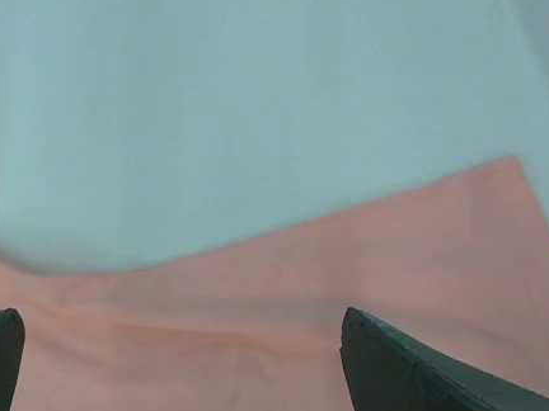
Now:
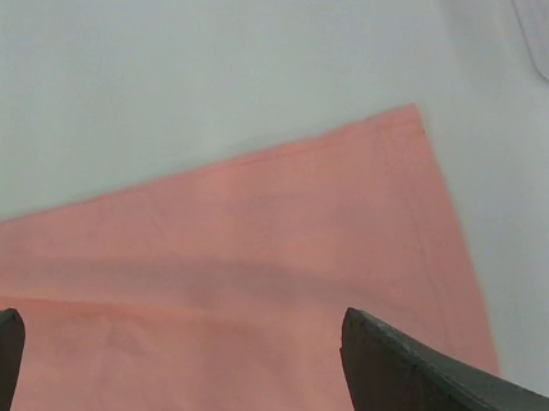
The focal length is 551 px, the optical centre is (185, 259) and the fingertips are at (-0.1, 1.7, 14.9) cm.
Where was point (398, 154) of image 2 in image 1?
[498, 200]
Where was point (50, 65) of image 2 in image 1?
[190, 139]
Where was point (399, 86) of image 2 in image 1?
[503, 139]
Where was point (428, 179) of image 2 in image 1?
[531, 221]
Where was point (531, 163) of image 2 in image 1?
out of view
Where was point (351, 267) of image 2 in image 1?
[455, 303]
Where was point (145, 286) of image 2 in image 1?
[268, 319]
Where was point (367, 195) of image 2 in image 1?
[470, 238]
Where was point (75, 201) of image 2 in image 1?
[209, 248]
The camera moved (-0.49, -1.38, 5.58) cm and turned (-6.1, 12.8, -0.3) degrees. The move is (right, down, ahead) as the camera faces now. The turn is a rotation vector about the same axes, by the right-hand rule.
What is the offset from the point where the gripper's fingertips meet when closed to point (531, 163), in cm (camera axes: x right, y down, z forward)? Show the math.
Match in image 1: out of view, so can't triangulate
Estimated depth ≈ 30.4 cm
Right of the camera ≈ 19.3 cm
Down from the camera ≈ -5.4 cm
Offset = (right, down, depth) − fingertips = (19.3, -5.4, 30.4) − (-0.1, 1.7, 14.9) = (19.4, -7.1, 15.5) cm
Between the fingers? no
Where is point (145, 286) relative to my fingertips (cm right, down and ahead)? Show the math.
Match in image 1: (268, 319)
Lens distortion: small
Corrected for the turn = (268, 319) rotated by (6.1, -12.8, 0.3) degrees = (144, 260)
Shift in y = 260 − 286 = -26 px
Pixels from centre = 260 − 259 = 1 px
Depth = (focal length × move down − pixels from centre × move ahead) ÷ shift = (551 × (-1.38) − 1 × 5.58) ÷ (-26) = (-760.38 − 5.58) ÷ (-26) = -765.96 ÷ (-26) = 29.5 cm
Right of the camera = (x − centre x) × depth ÷ focal length = (145 − 185) × 29.5 ÷ 551 = -2.1 cm
Down from the camera = (y − centre y) × depth ÷ focal length = (286 − 259) × 29.5 ÷ 551 = 1.4 cm
Offset = (right, down, depth) − fingertips = (-2.1, 1.4, 29.5) − (-0.1, 1.7, 14.9) = (-2.0, -0.3, 14.6) cm
Between the fingers? no
